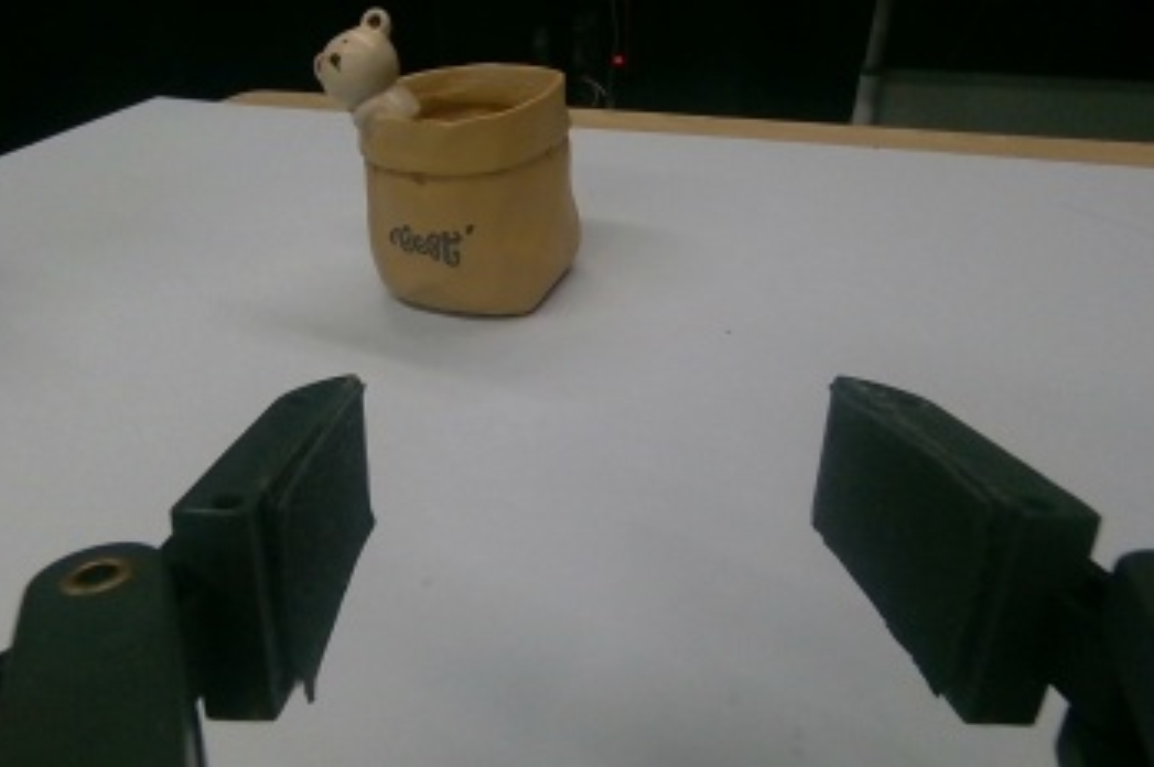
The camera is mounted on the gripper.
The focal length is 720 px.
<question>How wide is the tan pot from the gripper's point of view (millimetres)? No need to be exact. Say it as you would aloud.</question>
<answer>seventy-five millimetres</answer>
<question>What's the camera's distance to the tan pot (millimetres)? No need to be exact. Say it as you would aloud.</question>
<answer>two hundred forty-nine millimetres</answer>
